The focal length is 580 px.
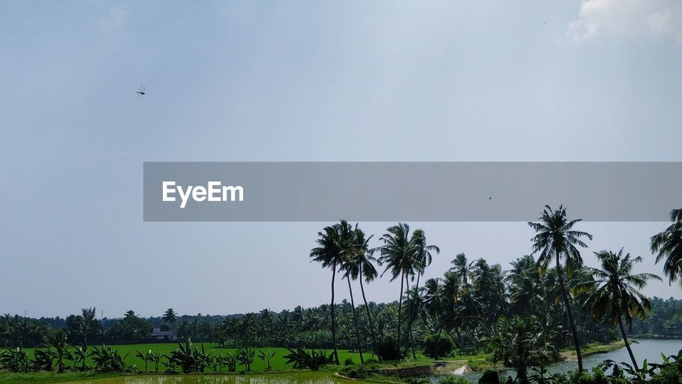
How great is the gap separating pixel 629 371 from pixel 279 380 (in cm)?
1986

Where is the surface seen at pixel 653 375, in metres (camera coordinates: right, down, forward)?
(13.75, 8.16, 26.99)

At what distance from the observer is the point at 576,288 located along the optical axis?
35011 millimetres

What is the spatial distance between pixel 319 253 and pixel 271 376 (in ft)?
48.6

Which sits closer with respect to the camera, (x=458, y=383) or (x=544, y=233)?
(x=458, y=383)

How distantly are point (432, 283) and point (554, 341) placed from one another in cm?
1695

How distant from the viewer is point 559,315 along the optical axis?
3069 inches

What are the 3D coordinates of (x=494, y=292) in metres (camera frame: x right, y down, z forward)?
(19.51, 12.97, 76.01)

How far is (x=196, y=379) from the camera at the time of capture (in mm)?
38441

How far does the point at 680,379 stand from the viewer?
85.7 feet

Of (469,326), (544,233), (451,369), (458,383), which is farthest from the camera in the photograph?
(469,326)

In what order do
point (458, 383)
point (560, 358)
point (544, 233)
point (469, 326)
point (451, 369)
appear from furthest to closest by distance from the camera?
point (469, 326), point (560, 358), point (451, 369), point (544, 233), point (458, 383)

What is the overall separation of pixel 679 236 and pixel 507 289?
40.9 m

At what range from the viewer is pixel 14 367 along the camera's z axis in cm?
4294

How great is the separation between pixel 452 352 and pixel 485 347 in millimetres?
4172

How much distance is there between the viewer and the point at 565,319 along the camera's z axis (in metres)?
81.1

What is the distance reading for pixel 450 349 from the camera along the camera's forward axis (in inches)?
2524

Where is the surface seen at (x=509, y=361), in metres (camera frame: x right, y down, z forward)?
(10.00, 10.24, 35.74)

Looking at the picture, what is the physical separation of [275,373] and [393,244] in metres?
17.9

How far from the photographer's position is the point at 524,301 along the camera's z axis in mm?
70810

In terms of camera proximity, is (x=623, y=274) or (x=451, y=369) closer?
(x=623, y=274)

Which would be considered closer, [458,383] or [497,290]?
[458,383]

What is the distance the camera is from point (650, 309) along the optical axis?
33.1 metres
